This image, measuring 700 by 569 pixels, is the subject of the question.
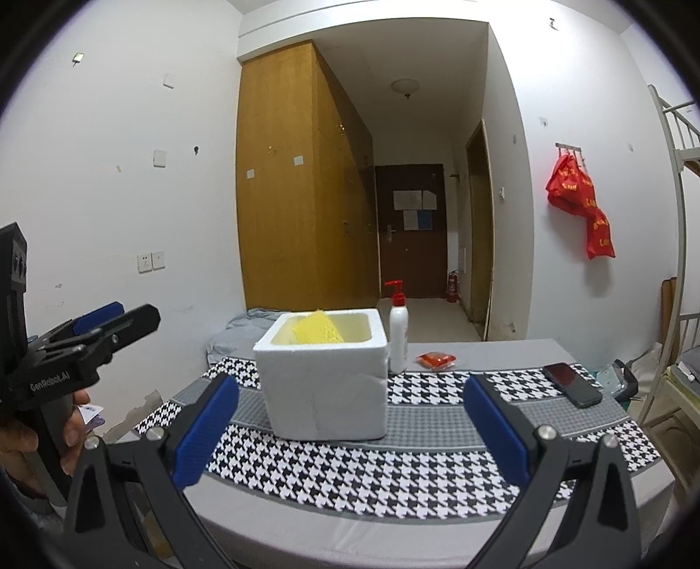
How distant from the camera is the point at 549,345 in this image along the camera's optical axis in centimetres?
58.6

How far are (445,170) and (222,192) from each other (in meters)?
3.26

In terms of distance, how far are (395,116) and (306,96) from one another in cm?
203.0

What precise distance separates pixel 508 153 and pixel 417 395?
5.651 ft

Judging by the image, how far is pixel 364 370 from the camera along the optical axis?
34.0cm

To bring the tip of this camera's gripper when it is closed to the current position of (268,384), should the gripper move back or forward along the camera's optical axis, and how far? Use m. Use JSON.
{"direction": "forward", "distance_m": 0.217}

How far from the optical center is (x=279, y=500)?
0.848 feet

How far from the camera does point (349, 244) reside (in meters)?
2.37

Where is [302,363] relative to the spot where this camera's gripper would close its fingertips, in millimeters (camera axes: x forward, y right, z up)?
(208, -64, -48)

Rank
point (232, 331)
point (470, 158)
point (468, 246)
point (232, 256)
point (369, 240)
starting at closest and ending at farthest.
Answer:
point (232, 331) → point (232, 256) → point (470, 158) → point (468, 246) → point (369, 240)

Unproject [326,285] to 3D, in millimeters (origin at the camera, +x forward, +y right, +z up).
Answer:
(1790, -163, 87)

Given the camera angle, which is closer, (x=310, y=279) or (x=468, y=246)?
(x=310, y=279)

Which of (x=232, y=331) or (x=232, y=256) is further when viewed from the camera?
(x=232, y=256)

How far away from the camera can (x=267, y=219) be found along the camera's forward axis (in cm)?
164.7

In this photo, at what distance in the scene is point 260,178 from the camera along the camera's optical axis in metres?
1.59

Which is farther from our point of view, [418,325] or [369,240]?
[369,240]

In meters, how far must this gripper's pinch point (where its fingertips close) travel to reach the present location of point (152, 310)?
0.13

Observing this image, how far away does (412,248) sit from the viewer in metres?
3.94

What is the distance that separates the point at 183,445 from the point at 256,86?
2.19 meters

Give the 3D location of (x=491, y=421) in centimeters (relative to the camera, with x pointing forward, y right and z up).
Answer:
(8.2, 5.2, -4.6)

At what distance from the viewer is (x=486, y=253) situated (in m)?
2.65

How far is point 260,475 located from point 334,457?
0.11 meters

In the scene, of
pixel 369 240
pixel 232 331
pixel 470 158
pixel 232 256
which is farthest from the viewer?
pixel 369 240

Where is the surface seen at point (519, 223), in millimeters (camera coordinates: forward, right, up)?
(1387, 1053, 462)

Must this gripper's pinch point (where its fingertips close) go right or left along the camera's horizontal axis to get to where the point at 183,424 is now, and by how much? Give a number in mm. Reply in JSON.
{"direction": "left", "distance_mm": 58}

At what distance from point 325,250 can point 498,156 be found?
147.8 centimetres

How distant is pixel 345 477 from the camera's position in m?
0.30
